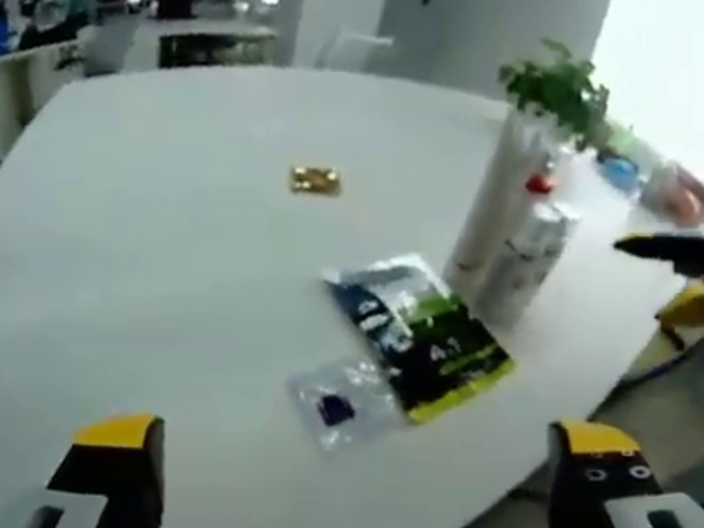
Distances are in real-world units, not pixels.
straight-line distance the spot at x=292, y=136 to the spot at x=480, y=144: 0.47 metres
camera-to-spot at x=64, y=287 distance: 0.25 metres
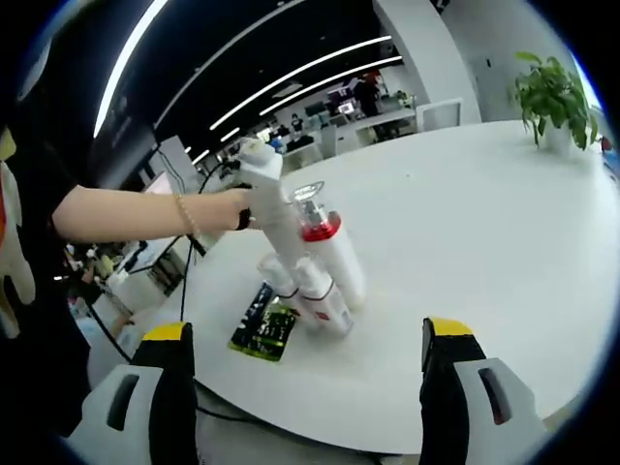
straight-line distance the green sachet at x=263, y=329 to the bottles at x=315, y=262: 0.18 metres
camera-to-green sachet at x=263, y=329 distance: 0.29 metres
